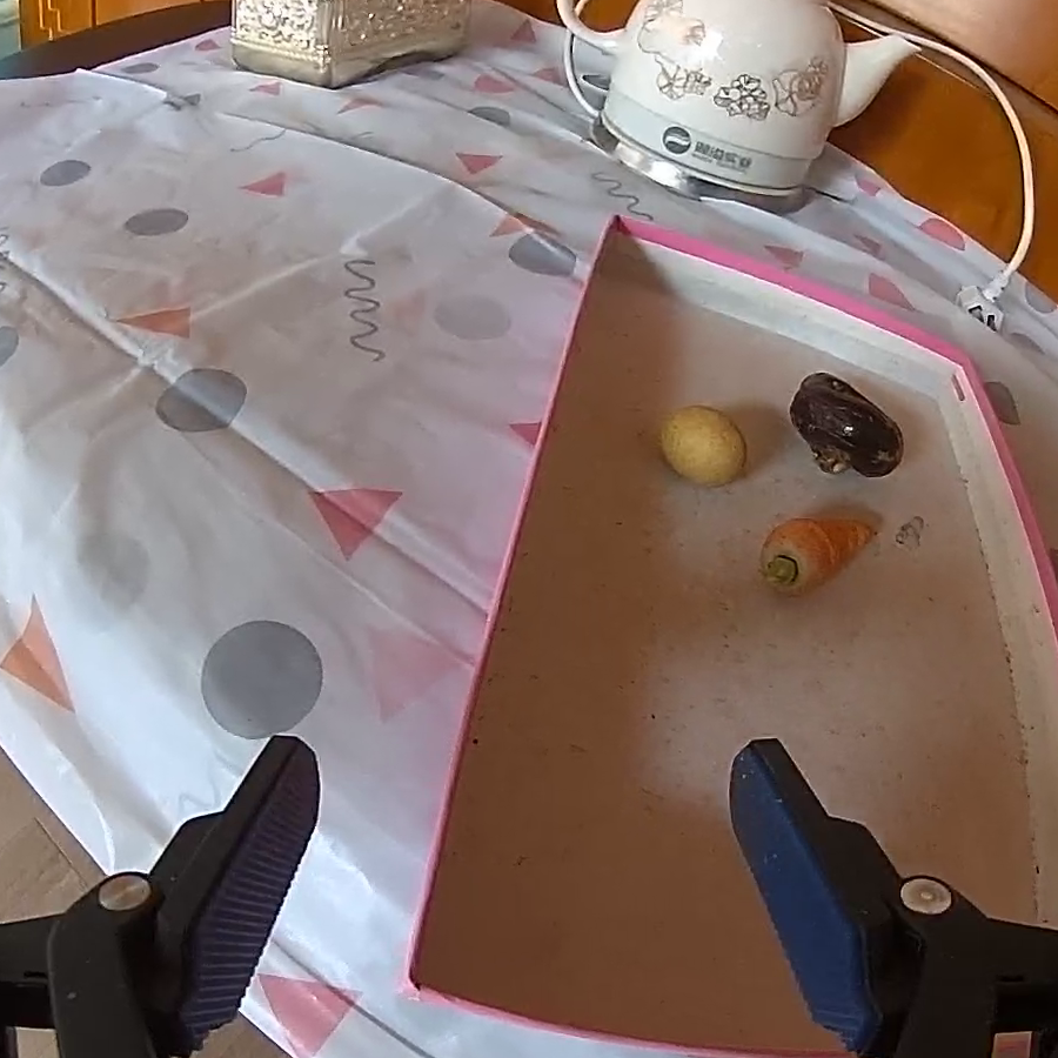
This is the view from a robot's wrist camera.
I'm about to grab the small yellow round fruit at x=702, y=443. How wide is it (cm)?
2.8cm.
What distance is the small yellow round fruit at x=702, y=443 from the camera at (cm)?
21.7cm.
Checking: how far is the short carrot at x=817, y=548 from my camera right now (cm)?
19.8cm.
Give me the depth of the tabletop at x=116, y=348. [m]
0.221m.
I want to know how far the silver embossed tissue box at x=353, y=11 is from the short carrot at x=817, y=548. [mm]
464mm.
